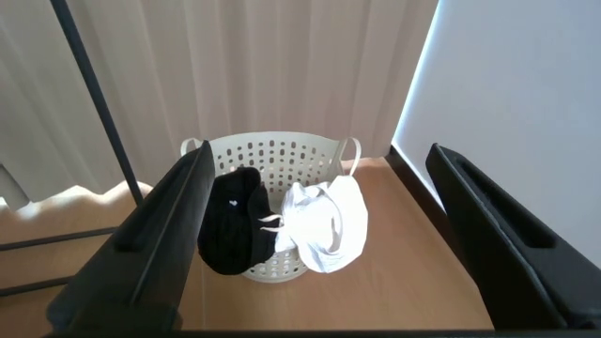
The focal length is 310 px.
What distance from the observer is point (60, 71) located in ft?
2.76

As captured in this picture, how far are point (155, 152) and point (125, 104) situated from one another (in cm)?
20.6

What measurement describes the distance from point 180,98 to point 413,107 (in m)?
0.87

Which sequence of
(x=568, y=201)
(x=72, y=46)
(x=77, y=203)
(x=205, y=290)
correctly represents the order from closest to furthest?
1. (x=72, y=46)
2. (x=568, y=201)
3. (x=205, y=290)
4. (x=77, y=203)

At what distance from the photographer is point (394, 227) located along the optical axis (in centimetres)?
111.6

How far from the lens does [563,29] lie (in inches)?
26.01

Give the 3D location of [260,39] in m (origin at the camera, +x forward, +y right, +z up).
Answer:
(0.916, -0.118, 0.395)

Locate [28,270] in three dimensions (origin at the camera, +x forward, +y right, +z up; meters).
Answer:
(0.898, -0.812, -0.301)

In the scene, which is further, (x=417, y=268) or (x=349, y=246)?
(x=417, y=268)

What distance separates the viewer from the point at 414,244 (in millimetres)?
1065

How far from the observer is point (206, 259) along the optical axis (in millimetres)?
647

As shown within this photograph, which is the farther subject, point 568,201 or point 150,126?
point 150,126

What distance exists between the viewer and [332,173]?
36.42 inches

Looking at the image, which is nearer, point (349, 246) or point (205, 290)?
point (349, 246)

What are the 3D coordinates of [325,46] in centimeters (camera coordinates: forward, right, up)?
(98.7, 8.4, 40.3)

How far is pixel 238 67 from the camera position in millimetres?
957

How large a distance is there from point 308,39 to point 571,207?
32.23 inches

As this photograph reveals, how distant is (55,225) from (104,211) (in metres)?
0.15

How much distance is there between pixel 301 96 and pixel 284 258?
1.918 ft

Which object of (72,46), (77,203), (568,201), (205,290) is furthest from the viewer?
(77,203)

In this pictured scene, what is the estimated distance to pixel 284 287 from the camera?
913mm

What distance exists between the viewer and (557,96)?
688 millimetres

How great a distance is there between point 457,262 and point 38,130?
140.8cm
